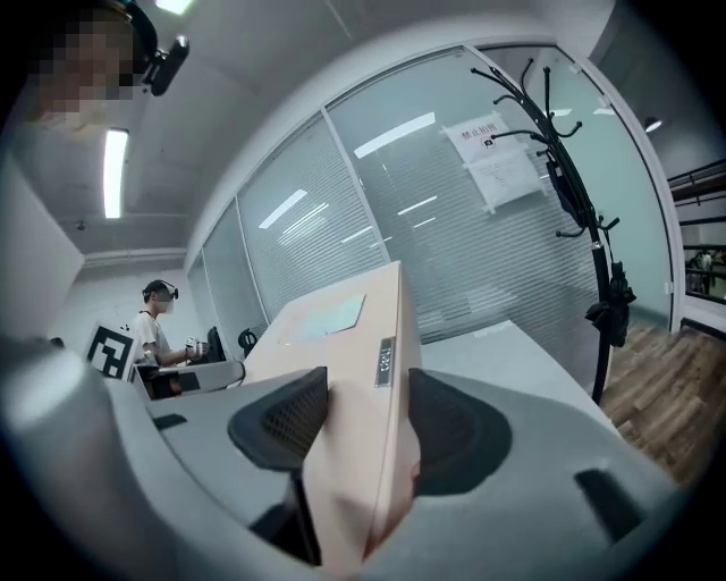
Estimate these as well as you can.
- Would the surface at (219, 275) be farther from the viewpoint than the surface at (429, 201)? Answer yes or no.
- yes
- Would the surface at (379, 148) be farther from the viewpoint than the surface at (465, 180)? Answer yes or no.
- yes
- Would the surface at (413, 177) be farther from the viewpoint than the surface at (311, 191)? Answer yes or no.
- no
